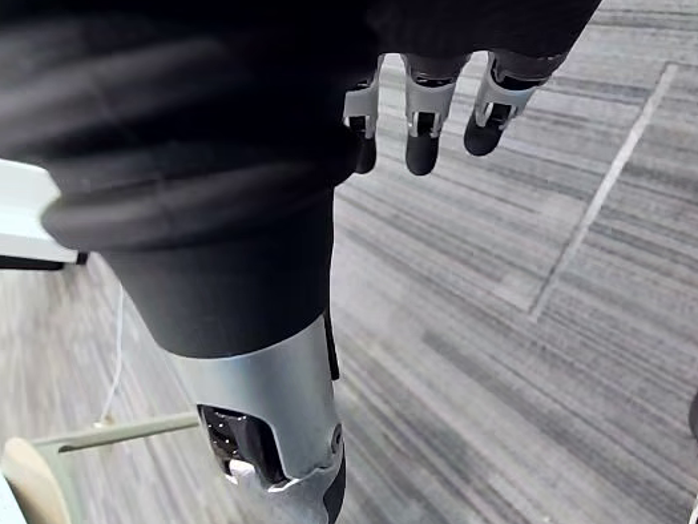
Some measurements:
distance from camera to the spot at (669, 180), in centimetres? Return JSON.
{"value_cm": 41}

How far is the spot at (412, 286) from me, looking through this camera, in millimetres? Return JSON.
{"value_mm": 619}

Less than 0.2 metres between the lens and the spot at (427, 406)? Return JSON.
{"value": false}

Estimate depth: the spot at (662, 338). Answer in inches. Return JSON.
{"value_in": 16}

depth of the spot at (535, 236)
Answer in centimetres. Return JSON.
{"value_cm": 49}

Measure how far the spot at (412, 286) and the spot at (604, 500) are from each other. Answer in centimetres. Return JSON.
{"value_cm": 34}

